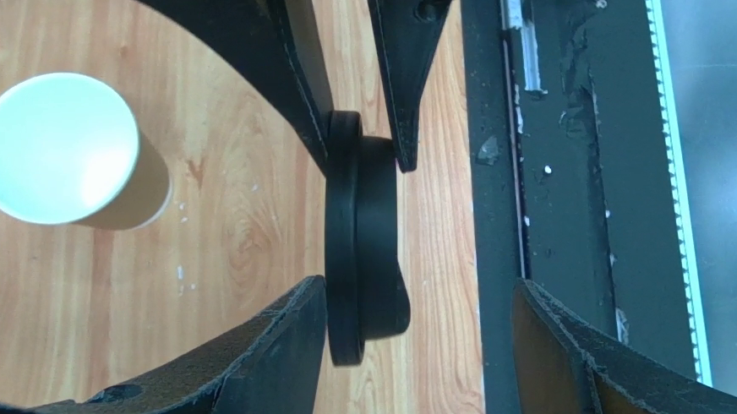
Report the depth value at the surface at (103,400). Roughly 7.4 centimetres
How far back from the lens is the surface at (82,28)? Roughly 44.3 centimetres
Now find how far the surface at (82,28) is from the surface at (653,325). Roughly 48.5 centimetres
Which is further off, the surface at (653,325) or the surface at (34,23)? The surface at (34,23)
So how far away from us is the surface at (266,128) in this picture? Roughly 42.3 centimetres
Find the distance between the surface at (187,35) and the camera. Roughly 44.2 centimetres
Please report the distance between the lens and the surface at (176,285). Roughly 39.8 centimetres
Q: distance between the surface at (266,128) and the surface at (187,35)? Roughly 9.9 centimetres
